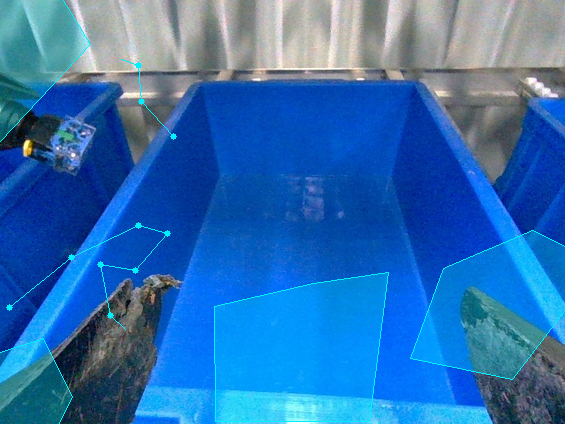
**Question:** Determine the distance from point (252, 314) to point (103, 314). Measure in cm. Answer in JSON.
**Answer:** {"value_cm": 37.2}

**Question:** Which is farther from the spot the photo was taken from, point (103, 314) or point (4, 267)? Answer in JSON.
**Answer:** {"value": "point (4, 267)"}

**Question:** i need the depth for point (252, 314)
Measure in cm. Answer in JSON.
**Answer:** {"value_cm": 43.6}

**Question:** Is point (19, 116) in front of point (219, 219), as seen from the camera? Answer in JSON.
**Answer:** {"value": true}

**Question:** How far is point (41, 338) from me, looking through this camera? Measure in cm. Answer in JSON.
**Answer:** {"value_cm": 22.3}

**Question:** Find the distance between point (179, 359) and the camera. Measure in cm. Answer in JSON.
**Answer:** {"value_cm": 39.1}

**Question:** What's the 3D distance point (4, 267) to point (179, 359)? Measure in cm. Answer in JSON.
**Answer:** {"value_cm": 20.3}

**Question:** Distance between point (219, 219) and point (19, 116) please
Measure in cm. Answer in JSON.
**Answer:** {"value_cm": 31.0}

